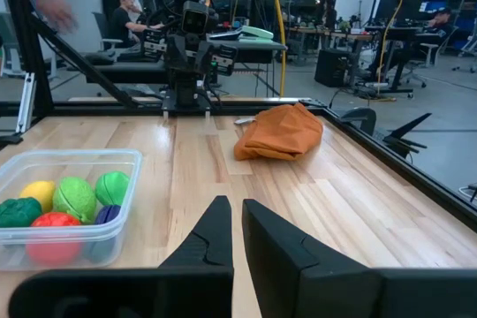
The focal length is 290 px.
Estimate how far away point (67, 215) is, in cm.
30.5
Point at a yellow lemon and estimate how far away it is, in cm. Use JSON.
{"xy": [40, 190], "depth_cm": 35.4}
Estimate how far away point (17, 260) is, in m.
0.284
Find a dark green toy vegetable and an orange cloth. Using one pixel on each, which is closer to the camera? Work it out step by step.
Dark green toy vegetable: pixel (14, 213), depth: about 29.9 cm
Orange cloth: pixel (283, 133), depth: about 58.3 cm
Depths: 29.9 < 58.3
Closer to the camera: dark green toy vegetable
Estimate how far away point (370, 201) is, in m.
0.419
